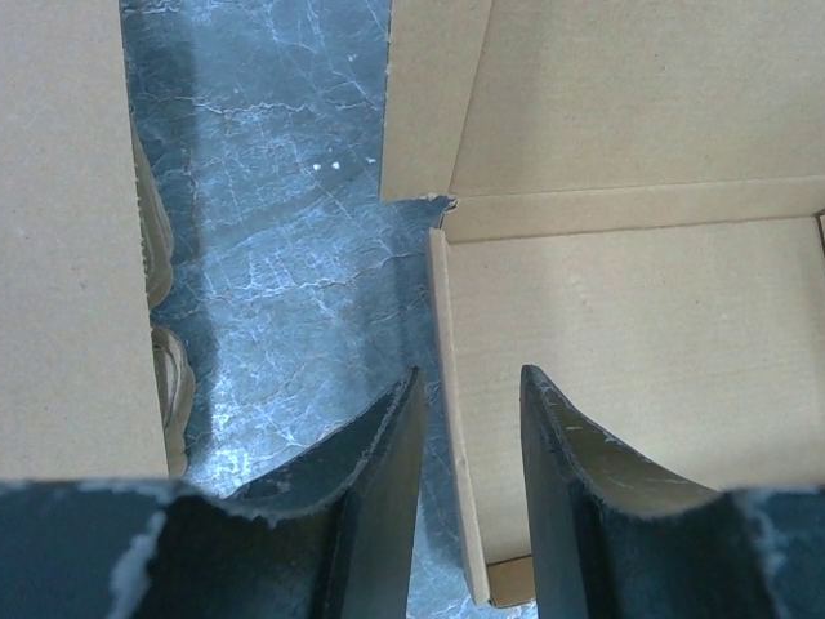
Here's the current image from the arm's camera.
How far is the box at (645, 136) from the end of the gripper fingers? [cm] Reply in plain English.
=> Distance from the claw tips to the box at (645, 136) is estimated at 10.2 cm.
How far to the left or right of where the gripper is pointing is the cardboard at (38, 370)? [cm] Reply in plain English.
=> The left/right gap between the gripper fingers and the cardboard at (38, 370) measures 12.4 cm left.
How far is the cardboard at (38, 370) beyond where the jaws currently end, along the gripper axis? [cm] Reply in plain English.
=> To be level with the cardboard at (38, 370), the gripper must still advance 0.7 cm.
